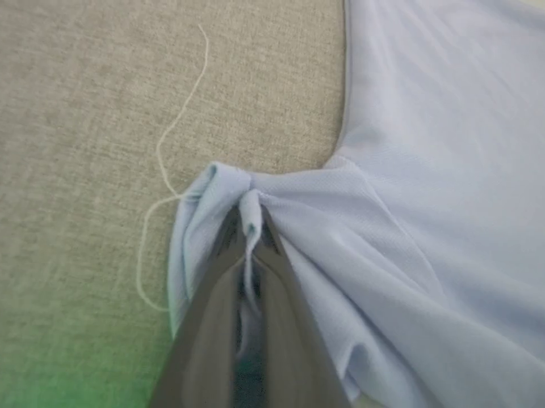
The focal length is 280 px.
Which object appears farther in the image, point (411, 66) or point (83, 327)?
point (411, 66)

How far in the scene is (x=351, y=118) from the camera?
0.129 m

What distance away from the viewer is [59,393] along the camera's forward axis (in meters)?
0.065

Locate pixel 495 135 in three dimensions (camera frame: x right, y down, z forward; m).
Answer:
(0.133, -0.041, 0.176)

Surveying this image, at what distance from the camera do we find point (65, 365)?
0.067 m

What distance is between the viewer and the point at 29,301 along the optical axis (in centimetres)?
6.7

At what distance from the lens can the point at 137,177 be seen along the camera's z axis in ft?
0.281

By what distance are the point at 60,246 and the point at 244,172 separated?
6.3 centimetres

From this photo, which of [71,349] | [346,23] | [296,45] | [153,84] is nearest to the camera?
[71,349]

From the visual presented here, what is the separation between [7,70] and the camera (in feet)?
0.254

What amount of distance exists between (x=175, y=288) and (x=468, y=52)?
0.749 feet

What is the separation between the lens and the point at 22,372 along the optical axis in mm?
63

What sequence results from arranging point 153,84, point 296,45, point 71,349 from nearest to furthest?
point 71,349
point 153,84
point 296,45

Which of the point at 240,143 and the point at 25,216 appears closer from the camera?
the point at 25,216

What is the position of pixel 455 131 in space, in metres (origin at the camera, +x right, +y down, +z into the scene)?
(0.101, -0.040, 0.163)

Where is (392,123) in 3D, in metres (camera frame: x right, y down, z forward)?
(0.057, -0.039, 0.139)

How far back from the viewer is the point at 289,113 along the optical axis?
0.116 m

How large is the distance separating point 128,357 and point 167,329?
0.041 ft

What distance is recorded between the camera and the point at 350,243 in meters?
0.113

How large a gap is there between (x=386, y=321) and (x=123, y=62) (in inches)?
5.34

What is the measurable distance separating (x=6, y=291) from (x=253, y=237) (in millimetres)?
70

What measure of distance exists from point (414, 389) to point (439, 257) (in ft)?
0.181
